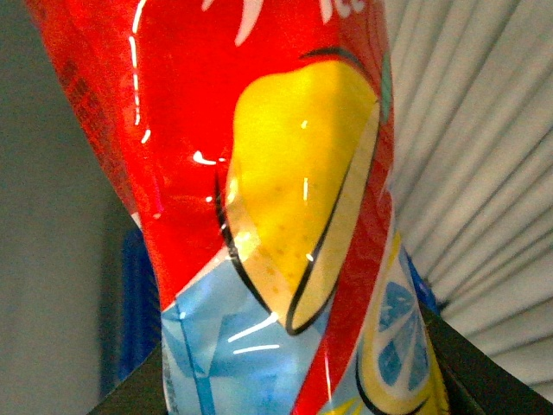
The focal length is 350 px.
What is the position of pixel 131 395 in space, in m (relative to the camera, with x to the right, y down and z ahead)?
(-0.026, 0.033, 0.061)

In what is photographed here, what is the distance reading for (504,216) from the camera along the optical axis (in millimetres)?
286

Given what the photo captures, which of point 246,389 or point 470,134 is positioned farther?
point 470,134

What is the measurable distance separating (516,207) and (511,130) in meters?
0.062

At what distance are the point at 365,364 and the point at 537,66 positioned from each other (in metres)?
0.267

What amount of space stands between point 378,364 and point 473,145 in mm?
287

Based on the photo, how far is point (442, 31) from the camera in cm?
28.8

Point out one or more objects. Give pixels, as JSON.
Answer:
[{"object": "drink", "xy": [285, 173]}]

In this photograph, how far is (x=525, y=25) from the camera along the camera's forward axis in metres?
0.230

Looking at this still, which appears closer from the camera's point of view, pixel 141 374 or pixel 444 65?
pixel 141 374

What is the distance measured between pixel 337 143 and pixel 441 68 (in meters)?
0.299

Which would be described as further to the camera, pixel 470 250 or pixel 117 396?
pixel 470 250

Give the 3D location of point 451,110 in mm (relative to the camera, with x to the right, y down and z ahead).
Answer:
(155, -90, 303)

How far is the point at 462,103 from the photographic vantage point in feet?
0.952

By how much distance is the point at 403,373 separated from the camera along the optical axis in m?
0.064

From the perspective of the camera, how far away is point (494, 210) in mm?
293

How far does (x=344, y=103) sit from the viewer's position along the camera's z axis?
6.2 centimetres

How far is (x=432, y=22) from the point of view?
0.971 feet
